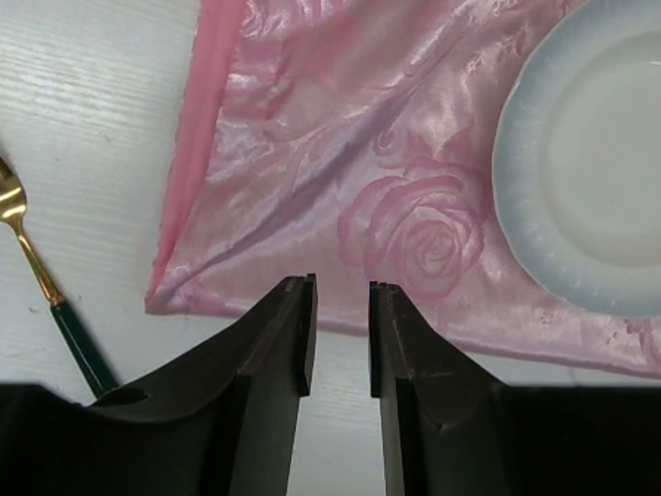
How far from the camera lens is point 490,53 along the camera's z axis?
0.375 m

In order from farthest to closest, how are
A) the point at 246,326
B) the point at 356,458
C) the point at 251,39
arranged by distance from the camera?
the point at 356,458 → the point at 251,39 → the point at 246,326

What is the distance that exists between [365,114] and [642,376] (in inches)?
12.90

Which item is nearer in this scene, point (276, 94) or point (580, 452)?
point (580, 452)

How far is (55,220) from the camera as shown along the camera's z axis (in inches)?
13.38

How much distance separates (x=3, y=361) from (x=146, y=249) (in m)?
0.104

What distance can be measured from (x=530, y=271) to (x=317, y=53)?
188 mm

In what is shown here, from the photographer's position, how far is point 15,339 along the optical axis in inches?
13.76

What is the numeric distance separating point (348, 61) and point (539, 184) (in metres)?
0.140

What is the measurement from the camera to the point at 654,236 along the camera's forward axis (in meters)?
0.374

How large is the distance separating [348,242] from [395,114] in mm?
89

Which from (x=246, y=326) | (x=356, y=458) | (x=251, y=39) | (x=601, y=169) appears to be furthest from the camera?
(x=356, y=458)

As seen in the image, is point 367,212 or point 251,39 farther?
point 367,212

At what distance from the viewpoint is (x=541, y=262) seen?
0.353m

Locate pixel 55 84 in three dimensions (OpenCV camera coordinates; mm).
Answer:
(-152, -91, 324)

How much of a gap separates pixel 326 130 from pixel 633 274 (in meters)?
0.220

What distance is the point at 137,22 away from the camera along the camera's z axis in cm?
32.7

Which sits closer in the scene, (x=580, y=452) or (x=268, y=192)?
(x=580, y=452)

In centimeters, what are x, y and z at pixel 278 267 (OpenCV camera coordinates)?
(-3.3, 1.2, 37.5)

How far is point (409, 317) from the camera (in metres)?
0.115

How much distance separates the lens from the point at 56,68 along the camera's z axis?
12.69 inches

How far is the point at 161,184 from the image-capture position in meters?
0.350

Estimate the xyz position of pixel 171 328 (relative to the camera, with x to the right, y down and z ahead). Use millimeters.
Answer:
(-100, 51, 372)
